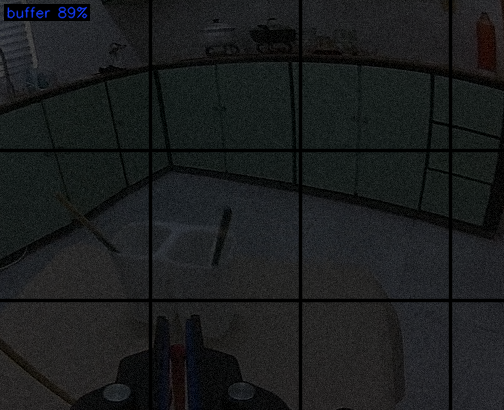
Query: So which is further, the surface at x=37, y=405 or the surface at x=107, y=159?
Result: The surface at x=107, y=159.
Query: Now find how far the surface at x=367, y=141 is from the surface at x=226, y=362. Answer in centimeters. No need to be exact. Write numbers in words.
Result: One hundred seventy-four centimetres.
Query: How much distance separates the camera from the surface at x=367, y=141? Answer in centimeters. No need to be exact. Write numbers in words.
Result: One hundred sixty-seven centimetres.
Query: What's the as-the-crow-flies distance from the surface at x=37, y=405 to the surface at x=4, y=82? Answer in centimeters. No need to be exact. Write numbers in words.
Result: Two hundred thirteen centimetres.
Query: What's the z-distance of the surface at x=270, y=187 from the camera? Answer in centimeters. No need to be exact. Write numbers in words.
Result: Two hundred ten centimetres.
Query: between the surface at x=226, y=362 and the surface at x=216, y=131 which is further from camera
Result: The surface at x=216, y=131.
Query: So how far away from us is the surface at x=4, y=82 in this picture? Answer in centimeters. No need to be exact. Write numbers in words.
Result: One hundred sixty-three centimetres.
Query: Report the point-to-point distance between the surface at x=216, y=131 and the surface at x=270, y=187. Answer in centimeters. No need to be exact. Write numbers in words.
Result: Forty-nine centimetres.
